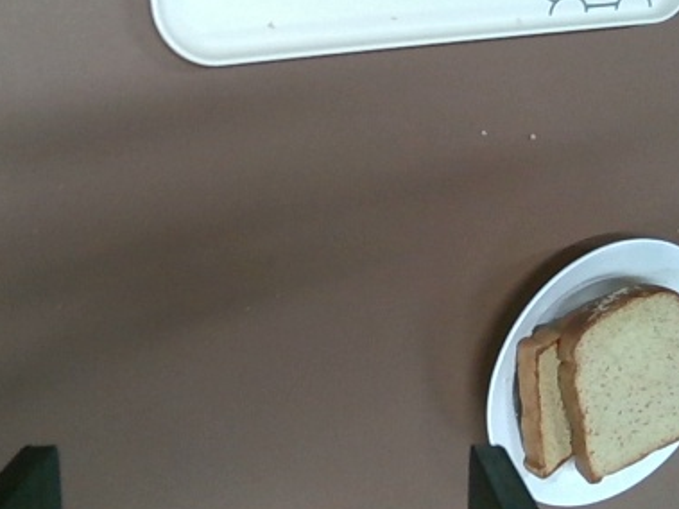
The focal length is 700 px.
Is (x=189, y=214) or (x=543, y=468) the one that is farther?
(x=543, y=468)

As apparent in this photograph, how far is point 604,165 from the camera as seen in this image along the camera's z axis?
521 millimetres

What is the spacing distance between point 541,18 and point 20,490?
0.431 meters

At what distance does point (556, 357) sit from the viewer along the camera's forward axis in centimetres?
51.5

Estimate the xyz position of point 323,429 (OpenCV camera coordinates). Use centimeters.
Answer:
(-1.2, 12.2, 50.0)

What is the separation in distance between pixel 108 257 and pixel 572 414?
35.1cm

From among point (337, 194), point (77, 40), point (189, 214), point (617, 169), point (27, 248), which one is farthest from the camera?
point (617, 169)

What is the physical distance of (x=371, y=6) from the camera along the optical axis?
0.411 m

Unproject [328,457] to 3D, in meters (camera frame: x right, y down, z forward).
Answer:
(-0.008, 0.145, 0.509)

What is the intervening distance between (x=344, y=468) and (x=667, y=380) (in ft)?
0.812

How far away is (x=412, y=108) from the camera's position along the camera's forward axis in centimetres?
44.6

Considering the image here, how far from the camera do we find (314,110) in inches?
16.57

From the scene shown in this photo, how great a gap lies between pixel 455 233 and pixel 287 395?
160 millimetres

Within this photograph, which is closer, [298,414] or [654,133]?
[298,414]

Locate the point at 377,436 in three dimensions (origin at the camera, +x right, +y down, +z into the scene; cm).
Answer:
(2.7, 13.2, 52.0)

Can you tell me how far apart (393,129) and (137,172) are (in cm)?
16.4

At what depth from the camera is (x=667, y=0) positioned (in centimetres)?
49.1

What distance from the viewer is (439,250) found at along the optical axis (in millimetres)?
489

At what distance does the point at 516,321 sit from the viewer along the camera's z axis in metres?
0.494

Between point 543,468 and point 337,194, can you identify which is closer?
point 337,194

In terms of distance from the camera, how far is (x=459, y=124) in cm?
46.3

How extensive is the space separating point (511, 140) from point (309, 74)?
15.7 cm

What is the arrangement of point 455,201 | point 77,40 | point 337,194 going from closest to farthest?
point 77,40, point 337,194, point 455,201
